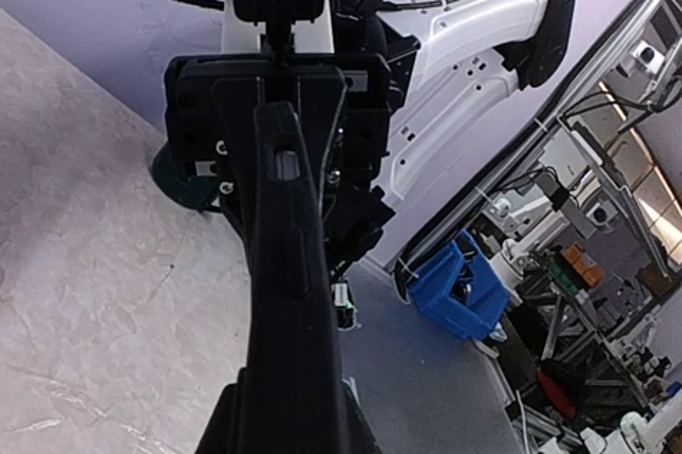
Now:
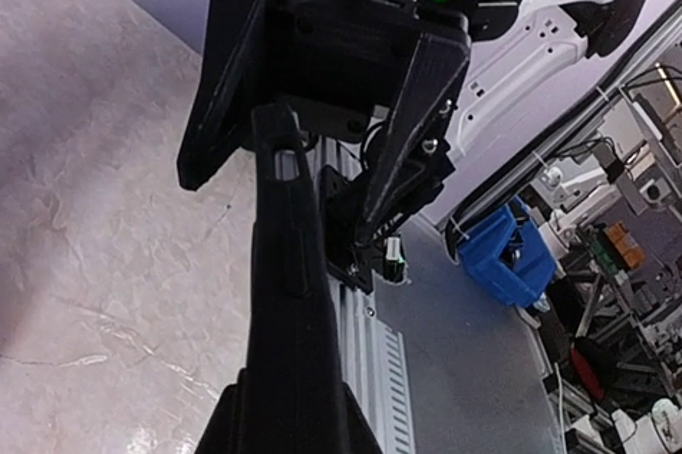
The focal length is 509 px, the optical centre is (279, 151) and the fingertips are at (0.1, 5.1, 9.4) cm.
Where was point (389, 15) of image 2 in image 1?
[312, 71]
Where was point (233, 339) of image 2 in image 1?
[183, 397]
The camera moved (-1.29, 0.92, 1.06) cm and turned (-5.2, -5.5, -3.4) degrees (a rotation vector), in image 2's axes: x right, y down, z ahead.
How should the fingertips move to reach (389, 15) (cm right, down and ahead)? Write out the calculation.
Match in image 1: (312, 71)
Lens distortion: too large to triangulate
Estimated depth ≈ 18.9 cm
Right of the camera ≈ 4.3 cm
Down from the camera ≈ -5.3 cm
From the fingertips = (right, down, depth) - fingertips = (4.3, -5.3, 18.9) - (0.1, 5.1, 9.4) = (4.2, -10.4, 9.5) cm
Would the fingertips close on that exact spot? no
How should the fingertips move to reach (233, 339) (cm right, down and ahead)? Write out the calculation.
Match in image 1: (183, 397)
Lens distortion: too large to triangulate
Estimated depth ≈ 33.6 cm
Right of the camera ≈ -3.2 cm
Down from the camera ≈ 13.1 cm
From the fingertips = (right, down, depth) - fingertips = (-3.2, 13.1, 33.6) - (0.1, 5.1, 9.4) = (-3.3, 8.0, 24.2) cm
Would the fingertips close on that exact spot? no
